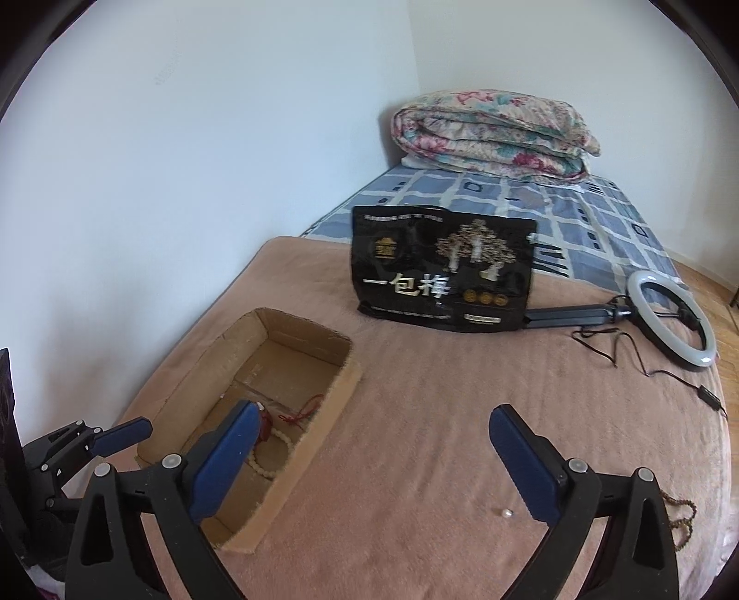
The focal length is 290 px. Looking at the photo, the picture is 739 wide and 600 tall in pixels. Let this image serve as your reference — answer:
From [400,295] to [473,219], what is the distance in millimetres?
134

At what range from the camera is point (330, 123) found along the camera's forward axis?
639mm

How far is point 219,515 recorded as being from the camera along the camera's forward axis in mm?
218

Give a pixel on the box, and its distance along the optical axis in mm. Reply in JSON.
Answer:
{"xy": [300, 462], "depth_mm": 236}

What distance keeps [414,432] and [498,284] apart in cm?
20.0

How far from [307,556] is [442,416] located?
0.204m

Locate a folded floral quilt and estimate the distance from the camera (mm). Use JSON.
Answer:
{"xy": [494, 134], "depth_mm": 736}

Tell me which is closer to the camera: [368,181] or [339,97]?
[339,97]

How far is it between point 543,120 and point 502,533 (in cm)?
100.6

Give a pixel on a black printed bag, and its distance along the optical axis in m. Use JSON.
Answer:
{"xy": [444, 273], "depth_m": 0.343}

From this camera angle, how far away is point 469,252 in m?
0.321

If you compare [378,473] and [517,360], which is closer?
[378,473]

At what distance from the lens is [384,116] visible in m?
0.867

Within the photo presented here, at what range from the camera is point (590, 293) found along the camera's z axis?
37.6 centimetres

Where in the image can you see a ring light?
(670,319)

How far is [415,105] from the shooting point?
744 millimetres

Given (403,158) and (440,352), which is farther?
(403,158)

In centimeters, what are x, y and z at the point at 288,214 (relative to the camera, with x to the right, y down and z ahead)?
(-19.8, -25.0, 61.8)

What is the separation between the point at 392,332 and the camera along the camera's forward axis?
0.382 meters

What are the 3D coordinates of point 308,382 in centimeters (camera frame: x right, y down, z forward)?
(-7.6, 7.5, 33.2)

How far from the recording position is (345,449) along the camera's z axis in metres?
0.274
